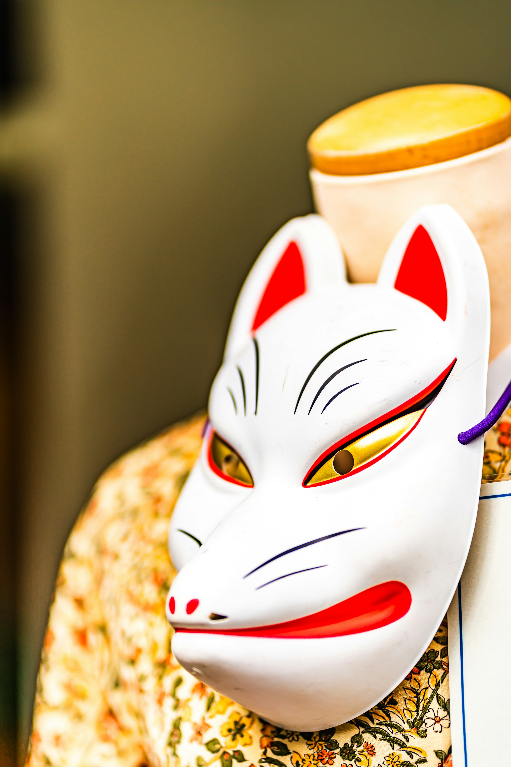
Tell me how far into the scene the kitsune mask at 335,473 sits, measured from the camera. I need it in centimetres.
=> 45.7 cm
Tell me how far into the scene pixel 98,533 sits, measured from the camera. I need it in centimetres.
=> 65.6 cm
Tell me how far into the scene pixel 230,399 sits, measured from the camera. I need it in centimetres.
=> 50.5 cm
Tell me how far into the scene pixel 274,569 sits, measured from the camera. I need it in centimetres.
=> 44.0 cm
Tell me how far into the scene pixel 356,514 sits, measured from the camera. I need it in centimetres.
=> 44.3 cm
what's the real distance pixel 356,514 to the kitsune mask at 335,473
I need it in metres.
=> 0.023 m
